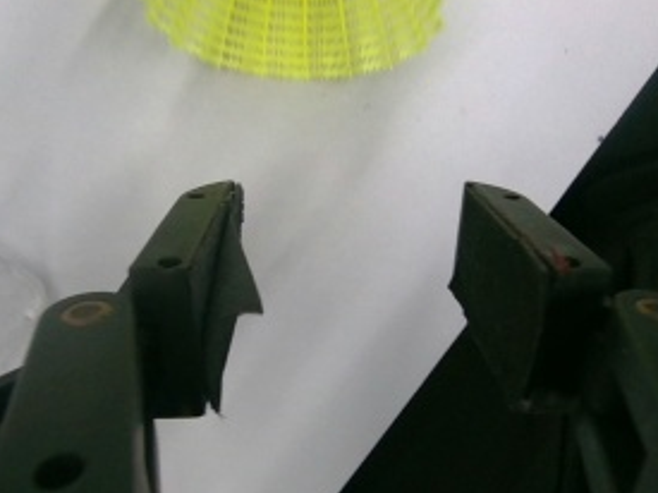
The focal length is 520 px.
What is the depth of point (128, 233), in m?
0.15
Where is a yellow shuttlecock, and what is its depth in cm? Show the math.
Pixel: (288, 22)
Edges: (151, 23), (439, 23)
Span in the image = 439 − 151 = 288 px
True span ≈ 8.0 cm
Distance = focal length × true span / span in the image = 520 × 8.0 / 288 = 14.4 cm
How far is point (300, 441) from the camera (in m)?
0.18
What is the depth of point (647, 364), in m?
0.07
